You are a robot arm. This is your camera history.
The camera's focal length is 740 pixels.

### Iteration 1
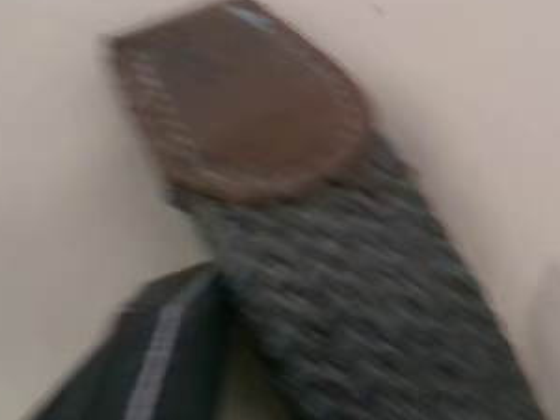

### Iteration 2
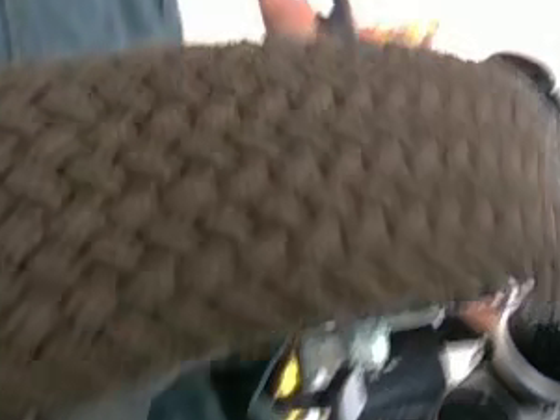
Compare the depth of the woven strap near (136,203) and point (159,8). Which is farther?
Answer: My answer is point (159,8).
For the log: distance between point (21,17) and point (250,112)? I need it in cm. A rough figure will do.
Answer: About 20 centimetres.
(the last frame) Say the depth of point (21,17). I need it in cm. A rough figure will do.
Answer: The camera is 24 centimetres from point (21,17).
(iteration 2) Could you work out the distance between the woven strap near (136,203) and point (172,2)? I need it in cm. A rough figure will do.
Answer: Straight line: 36 centimetres.
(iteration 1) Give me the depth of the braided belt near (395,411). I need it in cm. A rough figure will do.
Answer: The braided belt near (395,411) sits about 9 centimetres away.
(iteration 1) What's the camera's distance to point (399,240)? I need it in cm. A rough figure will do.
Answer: About 10 centimetres.
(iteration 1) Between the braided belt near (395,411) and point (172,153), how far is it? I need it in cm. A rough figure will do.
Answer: About 4 centimetres apart.
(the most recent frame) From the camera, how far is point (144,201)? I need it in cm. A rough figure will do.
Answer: I'd estimate 7 centimetres.
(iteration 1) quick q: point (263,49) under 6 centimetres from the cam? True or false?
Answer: false
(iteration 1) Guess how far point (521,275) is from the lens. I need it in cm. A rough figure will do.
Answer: About 10 centimetres.
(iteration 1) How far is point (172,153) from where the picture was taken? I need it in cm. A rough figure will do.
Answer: Depth: 10 centimetres.
